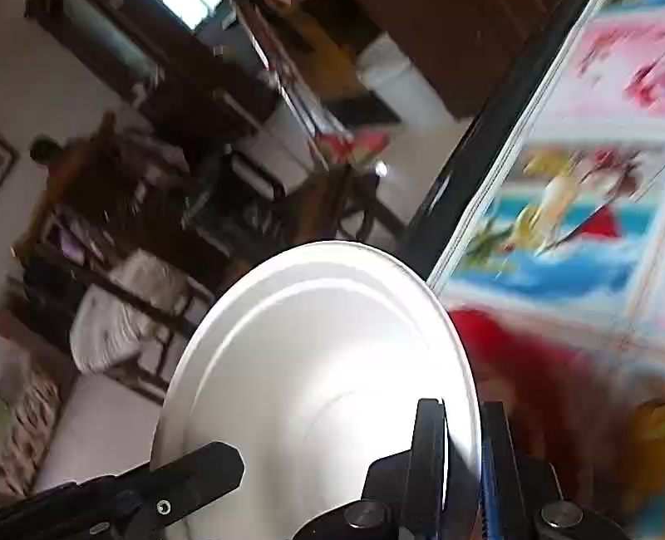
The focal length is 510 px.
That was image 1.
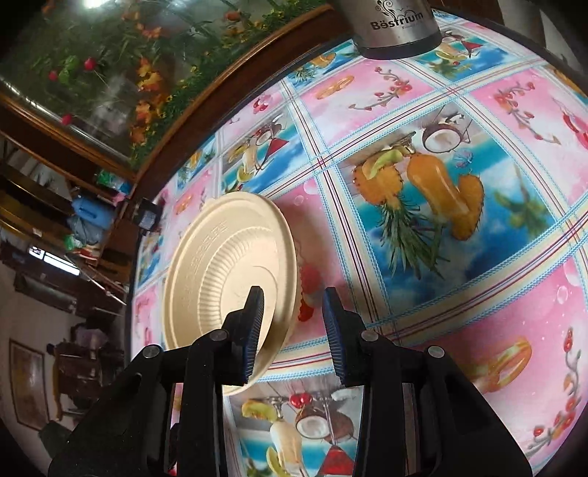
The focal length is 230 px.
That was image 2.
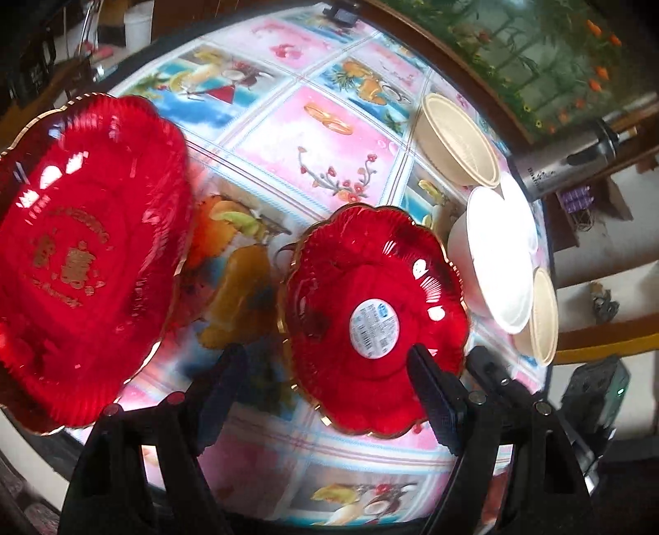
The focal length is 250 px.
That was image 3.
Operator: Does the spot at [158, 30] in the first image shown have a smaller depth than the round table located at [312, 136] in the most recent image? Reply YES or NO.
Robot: NO
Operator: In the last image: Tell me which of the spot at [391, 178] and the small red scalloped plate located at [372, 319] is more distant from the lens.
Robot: the spot at [391, 178]
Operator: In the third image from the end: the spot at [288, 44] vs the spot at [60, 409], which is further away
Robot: the spot at [60, 409]
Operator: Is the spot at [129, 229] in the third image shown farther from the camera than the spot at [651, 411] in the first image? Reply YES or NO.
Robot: NO
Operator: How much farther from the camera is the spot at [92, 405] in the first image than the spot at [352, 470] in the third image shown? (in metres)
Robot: 3.0 m
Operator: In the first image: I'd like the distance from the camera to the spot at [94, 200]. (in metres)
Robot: 1.1 m
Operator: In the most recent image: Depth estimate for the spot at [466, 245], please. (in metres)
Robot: 0.2 m
